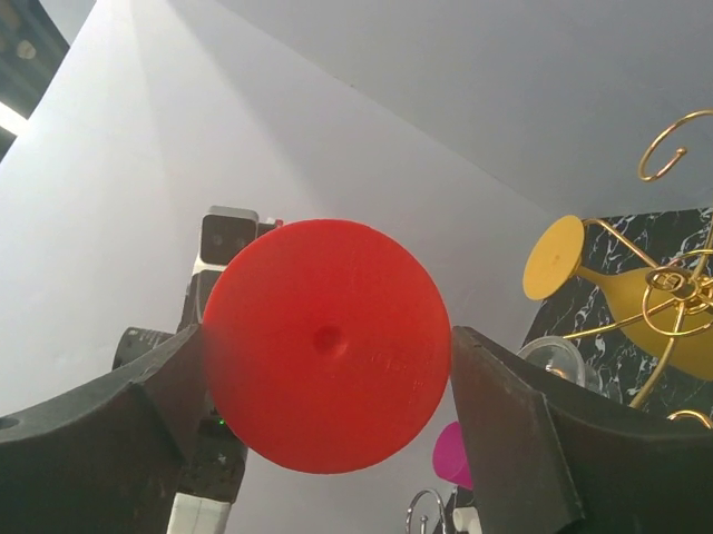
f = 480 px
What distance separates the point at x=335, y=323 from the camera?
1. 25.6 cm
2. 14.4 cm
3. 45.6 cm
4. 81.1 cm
2
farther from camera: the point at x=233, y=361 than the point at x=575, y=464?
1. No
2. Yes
2
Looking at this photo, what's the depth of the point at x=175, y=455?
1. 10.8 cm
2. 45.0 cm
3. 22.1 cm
1
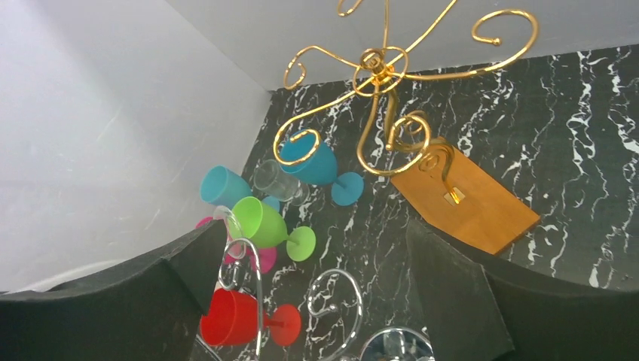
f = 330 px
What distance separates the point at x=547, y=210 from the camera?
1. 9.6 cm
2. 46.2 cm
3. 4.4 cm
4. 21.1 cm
2
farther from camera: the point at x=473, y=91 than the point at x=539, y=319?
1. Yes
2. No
1
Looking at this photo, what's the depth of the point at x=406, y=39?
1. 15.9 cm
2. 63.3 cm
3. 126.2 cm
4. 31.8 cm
2
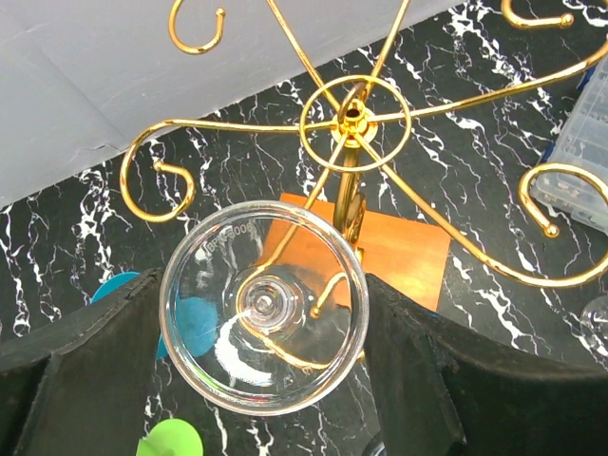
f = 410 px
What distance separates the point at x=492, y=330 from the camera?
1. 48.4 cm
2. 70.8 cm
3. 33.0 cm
1
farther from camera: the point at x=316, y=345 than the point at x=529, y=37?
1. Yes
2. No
2
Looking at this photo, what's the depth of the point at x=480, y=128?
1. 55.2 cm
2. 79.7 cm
1
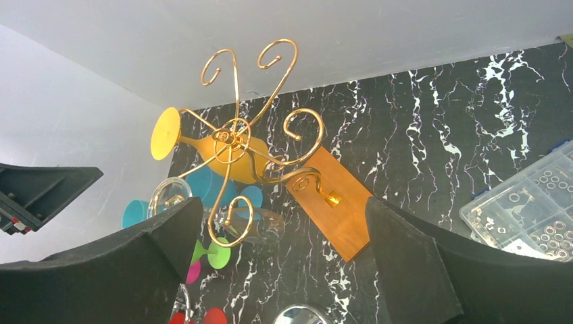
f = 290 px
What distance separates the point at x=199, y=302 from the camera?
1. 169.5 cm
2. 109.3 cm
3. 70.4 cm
3
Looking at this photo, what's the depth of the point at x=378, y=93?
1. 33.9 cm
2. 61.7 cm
2
